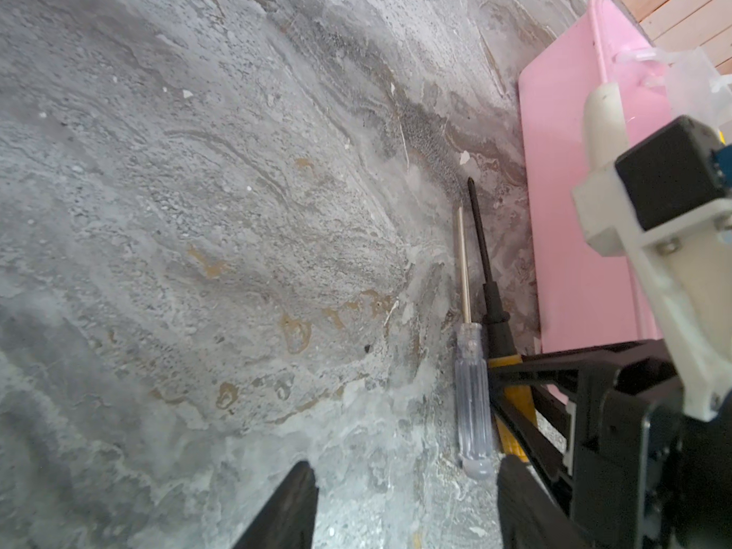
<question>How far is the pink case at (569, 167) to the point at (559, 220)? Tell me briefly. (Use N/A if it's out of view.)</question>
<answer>Looks like 1.3 in.</answer>
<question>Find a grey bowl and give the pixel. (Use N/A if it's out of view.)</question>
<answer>N/A</answer>
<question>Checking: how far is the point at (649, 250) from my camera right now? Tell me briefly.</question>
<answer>It's about 4.6 in away.</answer>
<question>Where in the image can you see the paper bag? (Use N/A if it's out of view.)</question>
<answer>N/A</answer>
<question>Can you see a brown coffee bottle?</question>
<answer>No</answer>
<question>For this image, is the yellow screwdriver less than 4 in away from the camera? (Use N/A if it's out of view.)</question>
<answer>No</answer>
